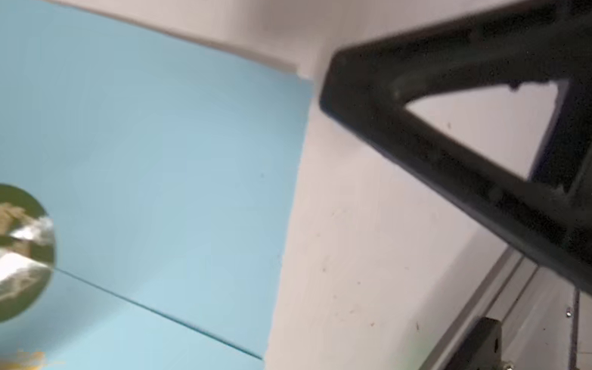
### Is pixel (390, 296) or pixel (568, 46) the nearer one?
pixel (568, 46)

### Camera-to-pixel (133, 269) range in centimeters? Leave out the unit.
13.3

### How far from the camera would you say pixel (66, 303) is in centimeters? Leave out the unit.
11.7

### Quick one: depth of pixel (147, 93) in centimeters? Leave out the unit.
13.2

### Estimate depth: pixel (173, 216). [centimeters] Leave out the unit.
14.4

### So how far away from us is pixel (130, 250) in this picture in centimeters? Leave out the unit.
13.2

